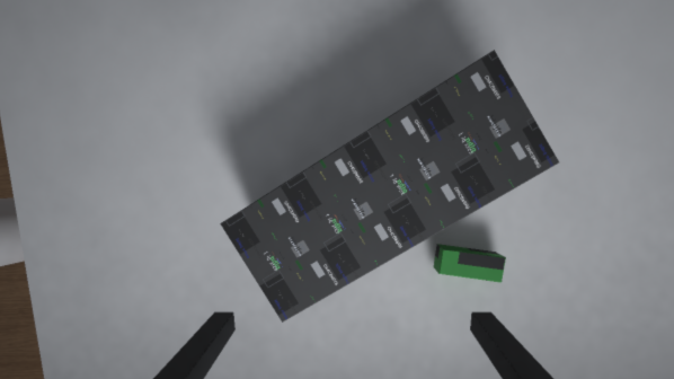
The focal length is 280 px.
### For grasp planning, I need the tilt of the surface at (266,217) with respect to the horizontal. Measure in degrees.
0°

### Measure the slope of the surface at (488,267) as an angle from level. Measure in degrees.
0°

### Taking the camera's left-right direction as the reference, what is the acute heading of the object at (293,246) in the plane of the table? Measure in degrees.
32°

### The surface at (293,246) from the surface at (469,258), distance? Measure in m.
0.153 m

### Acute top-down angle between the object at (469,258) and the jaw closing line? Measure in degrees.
7°

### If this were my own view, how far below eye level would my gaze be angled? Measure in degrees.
84°

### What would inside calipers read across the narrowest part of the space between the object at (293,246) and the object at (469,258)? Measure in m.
0.026 m

